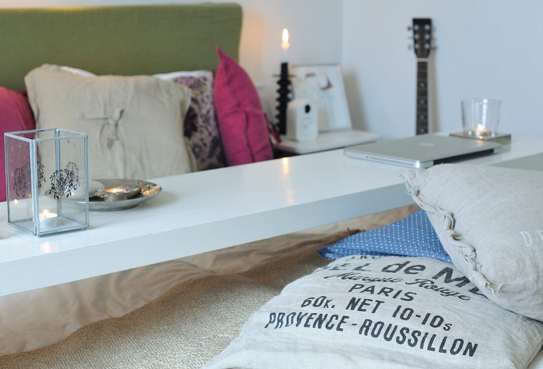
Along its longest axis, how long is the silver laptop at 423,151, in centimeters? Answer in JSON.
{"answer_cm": 38.7}

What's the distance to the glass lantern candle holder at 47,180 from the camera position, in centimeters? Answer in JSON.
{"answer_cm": 167.2}

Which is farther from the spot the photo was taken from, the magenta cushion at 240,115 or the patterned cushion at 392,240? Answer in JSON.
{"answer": "magenta cushion"}

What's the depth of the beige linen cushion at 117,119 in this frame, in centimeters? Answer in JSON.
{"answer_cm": 250.5}

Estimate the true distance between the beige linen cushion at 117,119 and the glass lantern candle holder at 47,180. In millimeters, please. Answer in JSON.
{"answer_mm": 850}

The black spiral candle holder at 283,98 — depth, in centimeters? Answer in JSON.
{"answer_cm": 317.7}

